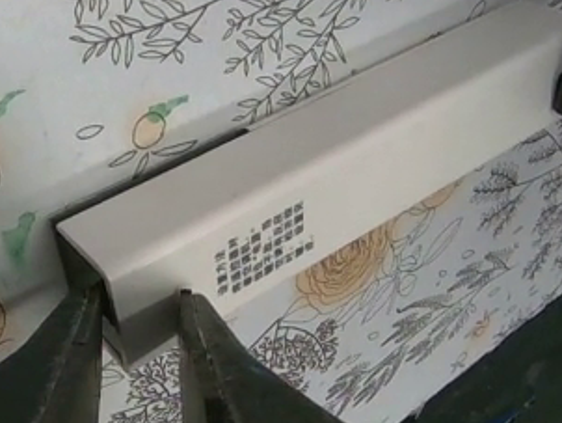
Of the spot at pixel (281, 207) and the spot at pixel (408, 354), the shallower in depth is the spot at pixel (281, 207).
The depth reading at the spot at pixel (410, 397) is 12 in.
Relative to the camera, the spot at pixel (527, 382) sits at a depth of 15 in.
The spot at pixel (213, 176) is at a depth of 6 in.
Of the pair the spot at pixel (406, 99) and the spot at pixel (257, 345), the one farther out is the spot at pixel (257, 345).
